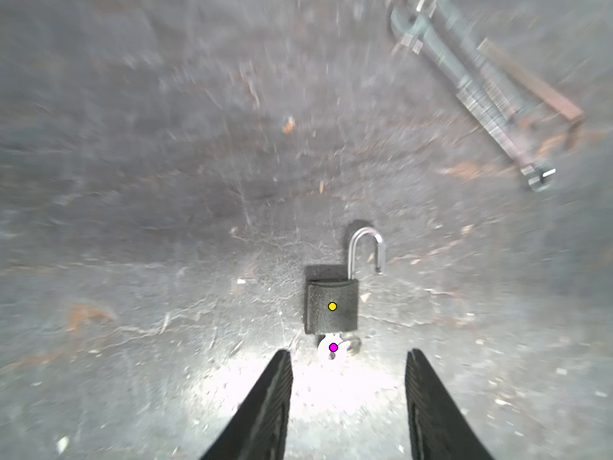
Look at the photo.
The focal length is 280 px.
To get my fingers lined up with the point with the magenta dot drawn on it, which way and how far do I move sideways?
Left 6 mm

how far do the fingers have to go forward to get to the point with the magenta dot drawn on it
56 mm

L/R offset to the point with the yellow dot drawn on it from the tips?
Left 7 mm

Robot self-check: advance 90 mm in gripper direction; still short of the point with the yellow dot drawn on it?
No

